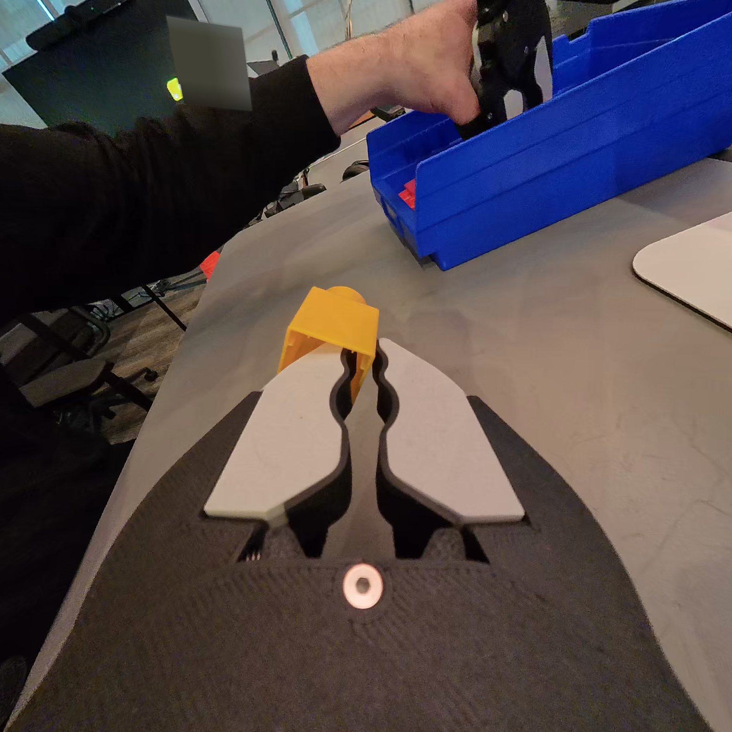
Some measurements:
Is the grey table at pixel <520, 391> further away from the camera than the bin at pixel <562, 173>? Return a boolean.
False
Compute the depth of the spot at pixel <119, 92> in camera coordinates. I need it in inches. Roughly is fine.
110 in
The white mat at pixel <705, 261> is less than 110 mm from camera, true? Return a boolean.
False
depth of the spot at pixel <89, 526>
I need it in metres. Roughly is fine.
0.25 m
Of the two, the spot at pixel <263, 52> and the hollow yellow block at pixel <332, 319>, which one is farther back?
The spot at pixel <263, 52>
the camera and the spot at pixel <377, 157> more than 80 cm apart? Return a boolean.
False
